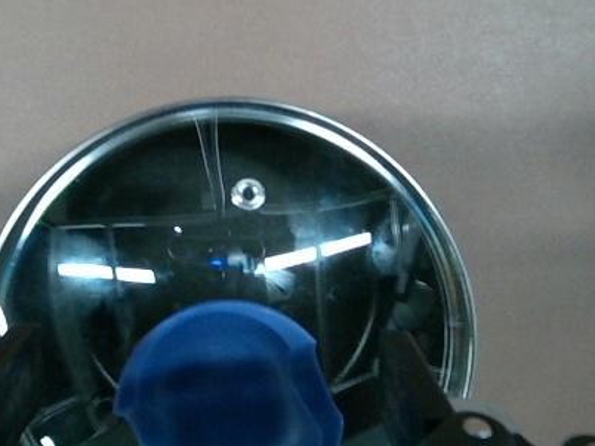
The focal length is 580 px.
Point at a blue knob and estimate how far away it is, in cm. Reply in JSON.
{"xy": [224, 397], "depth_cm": 14.8}
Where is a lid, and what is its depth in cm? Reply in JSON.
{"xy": [258, 202], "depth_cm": 19.9}
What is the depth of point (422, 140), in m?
0.282
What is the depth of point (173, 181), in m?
0.199
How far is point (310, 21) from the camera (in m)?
0.279
